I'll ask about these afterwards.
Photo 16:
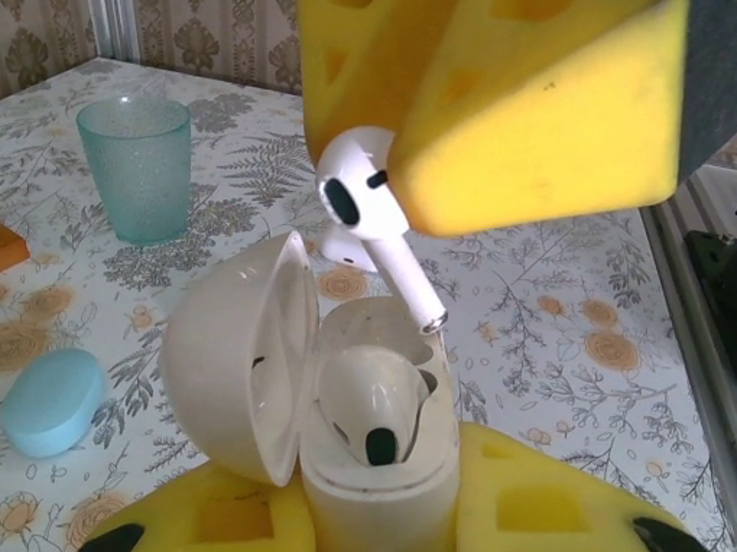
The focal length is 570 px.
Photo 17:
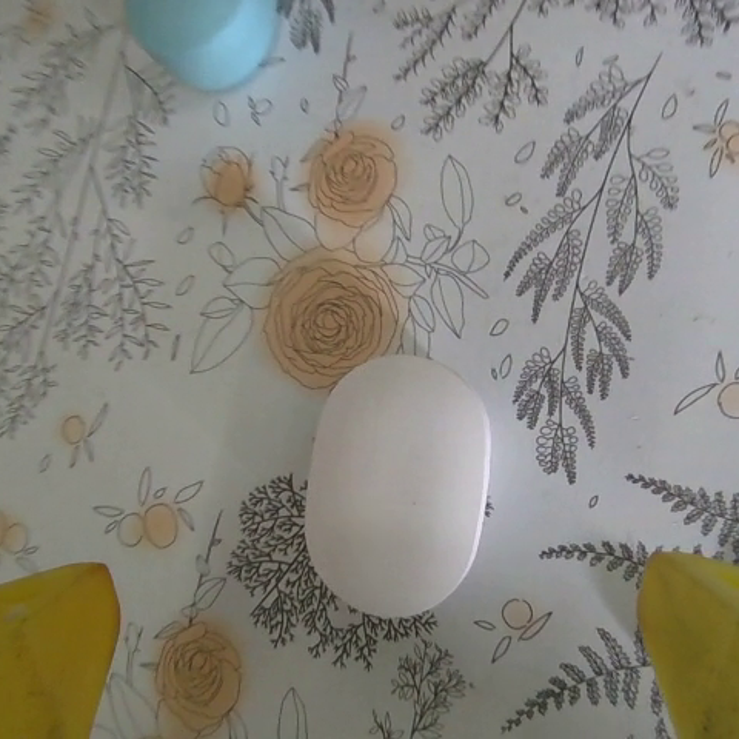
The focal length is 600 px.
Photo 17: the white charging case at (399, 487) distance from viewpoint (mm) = 133
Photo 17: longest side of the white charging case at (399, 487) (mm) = 58
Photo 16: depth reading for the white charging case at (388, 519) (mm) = 63
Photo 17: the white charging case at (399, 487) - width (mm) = 40
